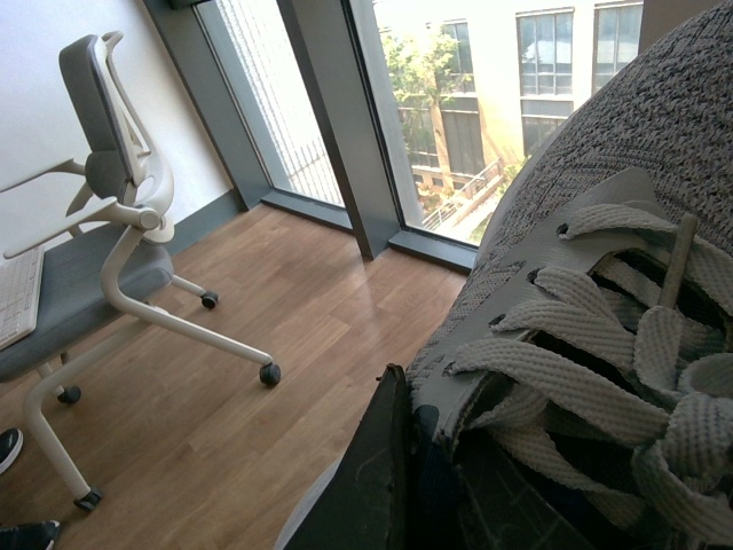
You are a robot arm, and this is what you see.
Query: Tell me which of pixel [352, 118] and the grey sneaker at pixel [596, 229] sits nearer to the lens. Answer in a sentence.
Result: Between pixel [352, 118] and the grey sneaker at pixel [596, 229], the one more in the foreground is the grey sneaker at pixel [596, 229].
Query: Pixel [134, 433] to the grey sneaker at pixel [596, 229], how far, in millimetres? Roughly is fine. Answer in a sentence.
Result: A straight line from pixel [134, 433] to the grey sneaker at pixel [596, 229] would be 1281 millimetres long.
Query: Are the camera and pixel [507, 486] more than 50 millimetres apart? Write 1 for yes and 0 for no.
Result: 1
Query: Where along the depth axis is pixel [600, 495], counting from the camera, in millimetres? Roughly is fine. Answer in a sentence.
Result: Relative to the camera, pixel [600, 495] sits at a depth of 73 millimetres.
Query: Kindly provide the distance between pixel [649, 407] and pixel [136, 313]. Give it in millimetres. Roughly is fine. Answer in a sentence.
Result: distance from pixel [649, 407] to pixel [136, 313] is roughly 969 millimetres
Query: Depth of pixel [134, 433] from the viewer, in millimetres? Roughly is fine. Answer in a sentence.
Result: The camera sees pixel [134, 433] at a depth of 1138 millimetres.
